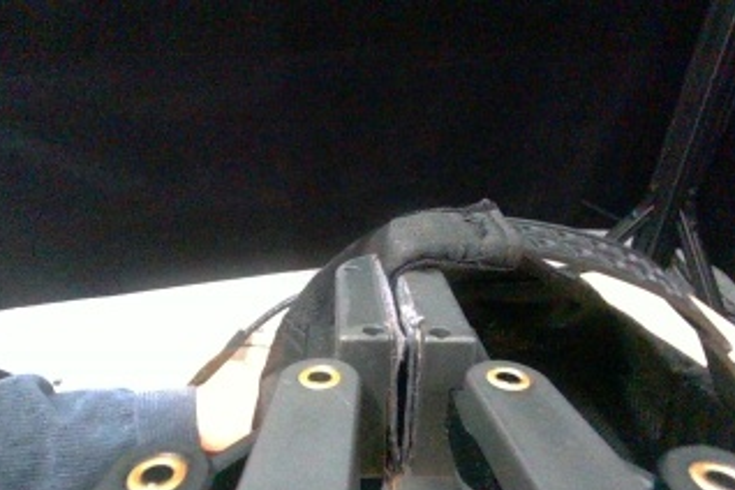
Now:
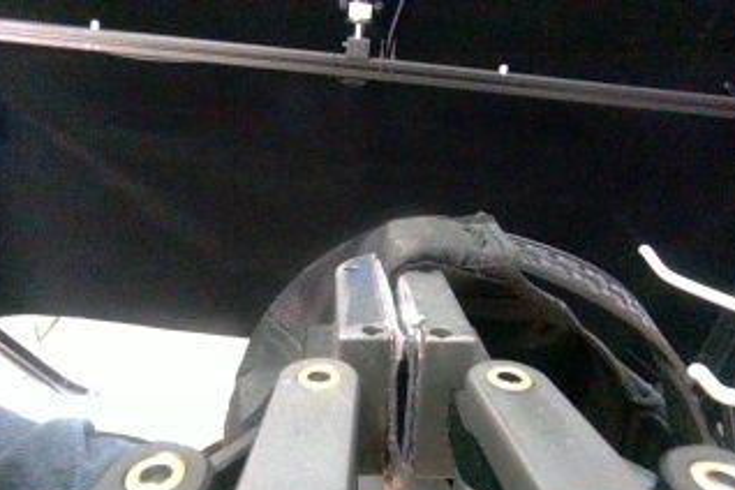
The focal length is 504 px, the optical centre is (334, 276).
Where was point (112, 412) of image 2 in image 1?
hidden
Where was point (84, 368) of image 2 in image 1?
[35, 361]
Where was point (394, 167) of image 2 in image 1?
[317, 53]
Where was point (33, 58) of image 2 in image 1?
out of view
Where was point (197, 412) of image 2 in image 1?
[173, 372]
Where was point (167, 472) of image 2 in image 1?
on the gripper
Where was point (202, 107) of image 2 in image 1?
[80, 25]
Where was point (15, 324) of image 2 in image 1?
out of view
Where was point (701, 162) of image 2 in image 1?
out of view
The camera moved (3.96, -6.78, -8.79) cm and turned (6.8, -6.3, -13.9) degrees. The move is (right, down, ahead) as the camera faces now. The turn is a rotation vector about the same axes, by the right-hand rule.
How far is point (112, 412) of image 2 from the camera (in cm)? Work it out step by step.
Same point in image 1: hidden, so can't triangulate
Depth by eye ~ 138.2 cm
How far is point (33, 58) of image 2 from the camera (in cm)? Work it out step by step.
Same point in image 1: out of view, so can't triangulate
Depth by eye ~ 109.7 cm
